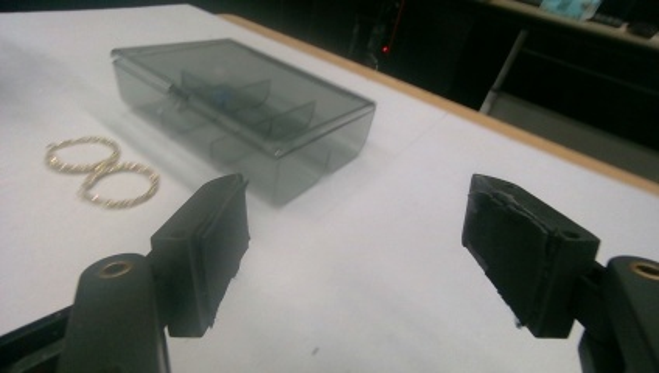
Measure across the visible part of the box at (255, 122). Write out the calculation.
True span ~ 20.7 cm
Opposite edges: (114, 60), (347, 162)
Span in pixels = sqrt((347 - 114)**2 + (162 - 60)**2) = 254 px
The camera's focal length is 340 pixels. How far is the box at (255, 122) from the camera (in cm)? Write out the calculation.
Distance = focal length * true span / span in pixels = 340 * 20.7 / 254 = 27.7 cm
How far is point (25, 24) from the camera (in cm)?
40.9
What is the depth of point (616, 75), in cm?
128.9
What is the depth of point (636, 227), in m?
0.292
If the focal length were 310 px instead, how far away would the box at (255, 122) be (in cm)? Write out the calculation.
Distance = focal length * true span / span in pixels = 310 * 20.7 / 254 = 25.3 cm
